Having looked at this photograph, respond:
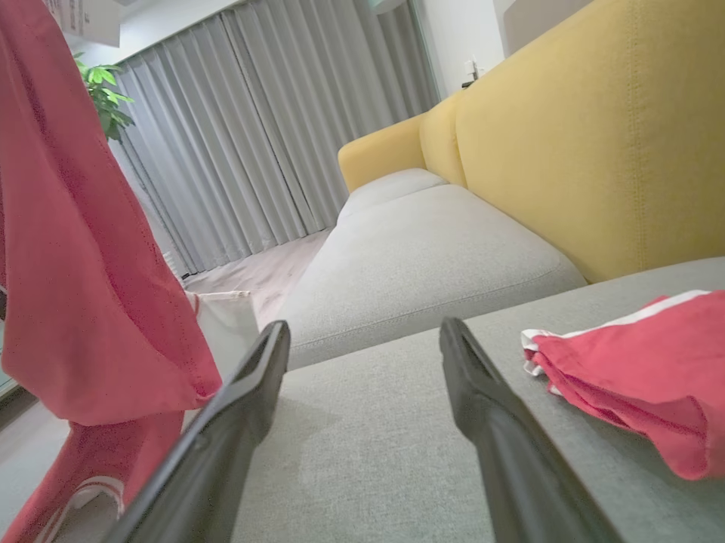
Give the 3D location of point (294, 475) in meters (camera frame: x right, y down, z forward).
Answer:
(-0.050, 0.150, 0.261)

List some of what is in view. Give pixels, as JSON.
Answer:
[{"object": "garment", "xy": [66, 249]}]

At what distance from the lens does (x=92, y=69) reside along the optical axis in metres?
2.808

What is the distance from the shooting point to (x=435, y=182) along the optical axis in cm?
172.2

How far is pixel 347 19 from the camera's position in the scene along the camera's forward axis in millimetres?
3223

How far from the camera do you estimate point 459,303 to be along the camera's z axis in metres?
0.561

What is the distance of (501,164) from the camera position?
972 mm

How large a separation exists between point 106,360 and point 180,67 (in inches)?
154.51

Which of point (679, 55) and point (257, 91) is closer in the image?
point (679, 55)

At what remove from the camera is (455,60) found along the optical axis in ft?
7.868

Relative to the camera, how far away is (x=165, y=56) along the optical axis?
3.352 meters

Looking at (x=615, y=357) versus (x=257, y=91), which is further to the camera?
(x=257, y=91)

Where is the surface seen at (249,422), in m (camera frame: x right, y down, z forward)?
(-0.023, 0.031, 0.074)

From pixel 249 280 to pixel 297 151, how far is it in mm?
1436

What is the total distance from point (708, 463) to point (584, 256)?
0.535 meters

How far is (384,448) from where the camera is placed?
0.257 m

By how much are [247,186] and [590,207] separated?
3.478 meters

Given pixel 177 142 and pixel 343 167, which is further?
pixel 177 142
